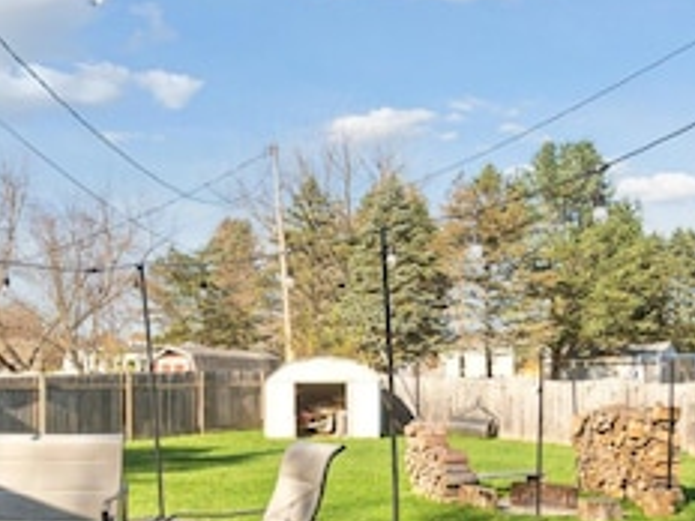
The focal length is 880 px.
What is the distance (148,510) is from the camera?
946 centimetres

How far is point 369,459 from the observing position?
14.8 meters

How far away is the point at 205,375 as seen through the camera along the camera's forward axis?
68.2 ft

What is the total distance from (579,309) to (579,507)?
22378 mm

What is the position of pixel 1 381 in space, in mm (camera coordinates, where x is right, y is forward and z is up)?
(-6405, 15704, -2256)

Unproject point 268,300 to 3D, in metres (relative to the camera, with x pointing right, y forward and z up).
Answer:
(-3.07, 33.30, -1.67)

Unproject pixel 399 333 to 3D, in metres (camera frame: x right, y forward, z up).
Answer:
(1.56, 27.57, -2.41)

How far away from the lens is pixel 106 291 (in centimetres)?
2453

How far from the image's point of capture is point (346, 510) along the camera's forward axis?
384 inches

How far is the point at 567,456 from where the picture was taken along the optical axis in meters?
16.0

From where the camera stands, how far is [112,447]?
18.1ft

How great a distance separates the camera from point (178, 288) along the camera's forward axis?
1301 inches

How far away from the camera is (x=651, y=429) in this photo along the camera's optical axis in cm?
1062
